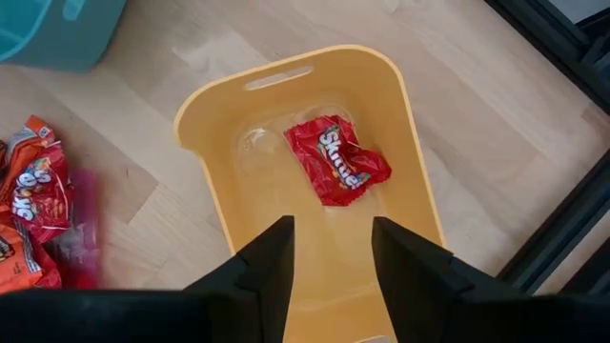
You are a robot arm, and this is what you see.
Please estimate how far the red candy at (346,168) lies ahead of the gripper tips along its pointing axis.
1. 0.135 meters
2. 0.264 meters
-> 1
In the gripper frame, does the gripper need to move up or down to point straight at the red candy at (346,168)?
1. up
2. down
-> 2
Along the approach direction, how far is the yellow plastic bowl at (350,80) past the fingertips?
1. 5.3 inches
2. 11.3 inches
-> 1
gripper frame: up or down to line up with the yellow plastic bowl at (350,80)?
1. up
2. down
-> 1
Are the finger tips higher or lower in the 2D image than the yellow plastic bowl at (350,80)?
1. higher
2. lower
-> 2
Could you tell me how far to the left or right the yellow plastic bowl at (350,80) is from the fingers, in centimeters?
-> right: 2.0 centimeters
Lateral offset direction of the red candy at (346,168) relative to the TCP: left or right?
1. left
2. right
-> 2
